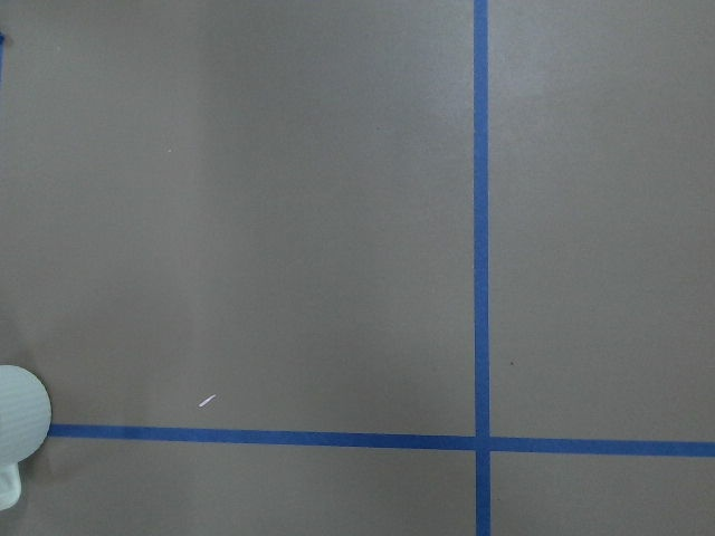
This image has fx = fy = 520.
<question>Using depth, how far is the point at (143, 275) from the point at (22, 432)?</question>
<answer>~14.0 centimeters.</answer>
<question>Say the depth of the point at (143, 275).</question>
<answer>~40.4 centimeters.</answer>
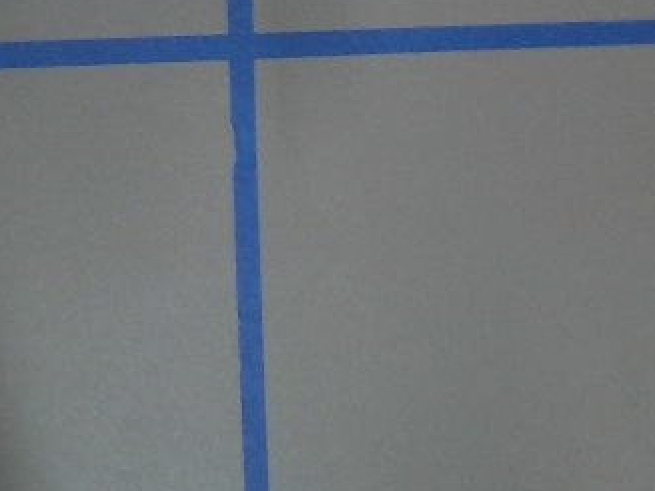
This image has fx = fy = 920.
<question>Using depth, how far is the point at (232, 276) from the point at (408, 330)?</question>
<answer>~7.6 centimeters.</answer>
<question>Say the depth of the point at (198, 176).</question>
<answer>~35.9 centimeters.</answer>
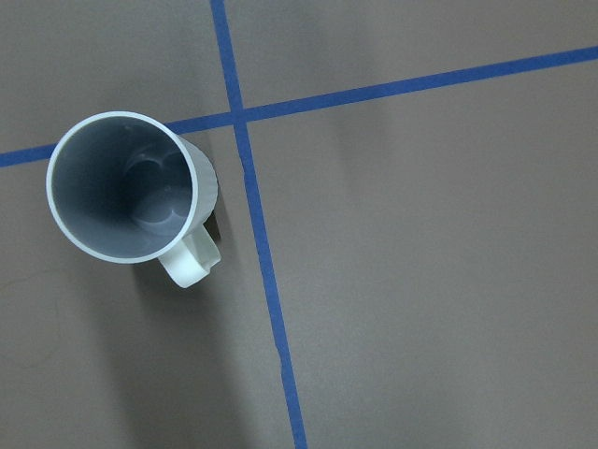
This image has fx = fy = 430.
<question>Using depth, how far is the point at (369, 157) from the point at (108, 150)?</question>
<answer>~18.8 centimeters.</answer>
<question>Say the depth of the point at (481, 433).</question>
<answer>~36.4 centimeters.</answer>
